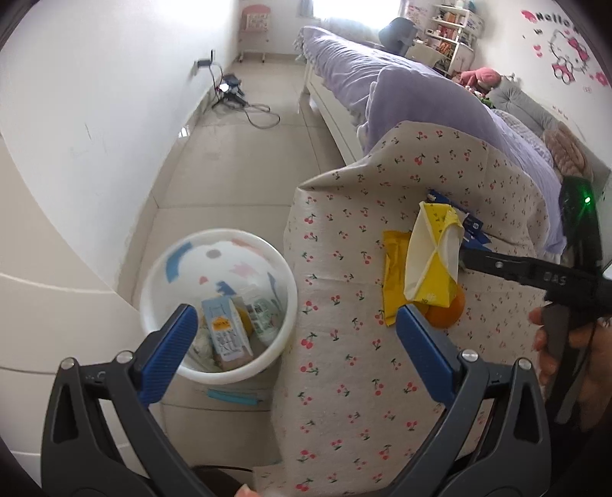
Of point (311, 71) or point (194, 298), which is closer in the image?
point (194, 298)

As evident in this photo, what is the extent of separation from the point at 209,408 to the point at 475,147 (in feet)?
2.278

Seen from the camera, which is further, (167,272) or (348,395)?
(167,272)

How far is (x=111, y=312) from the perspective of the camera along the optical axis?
11.28 inches

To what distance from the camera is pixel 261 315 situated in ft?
1.143

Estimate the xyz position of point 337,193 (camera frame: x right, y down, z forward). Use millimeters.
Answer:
(63, -70, 346)

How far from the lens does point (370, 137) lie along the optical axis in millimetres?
347

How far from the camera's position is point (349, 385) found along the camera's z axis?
0.637ft

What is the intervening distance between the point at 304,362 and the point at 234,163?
2.720 feet

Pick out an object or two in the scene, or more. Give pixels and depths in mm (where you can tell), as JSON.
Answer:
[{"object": "cherry-print cloth", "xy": [344, 382], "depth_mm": 196}, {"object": "white wall", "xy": [95, 95]}, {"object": "small carton", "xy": [226, 337], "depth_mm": 316}, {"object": "charger", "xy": [233, 88], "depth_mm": 1163}, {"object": "purple cover", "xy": [402, 88], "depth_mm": 273}, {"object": "white bin", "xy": [160, 267], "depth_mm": 261}]

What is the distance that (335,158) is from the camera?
982mm

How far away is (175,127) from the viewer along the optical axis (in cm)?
79.2

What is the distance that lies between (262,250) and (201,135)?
0.965 metres

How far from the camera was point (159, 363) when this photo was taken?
65mm

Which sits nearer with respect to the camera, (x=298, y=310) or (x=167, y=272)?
(x=298, y=310)

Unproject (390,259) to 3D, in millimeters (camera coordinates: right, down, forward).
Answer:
(118, 24, 277)

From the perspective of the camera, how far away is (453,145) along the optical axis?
0.266m

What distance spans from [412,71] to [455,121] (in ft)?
0.350
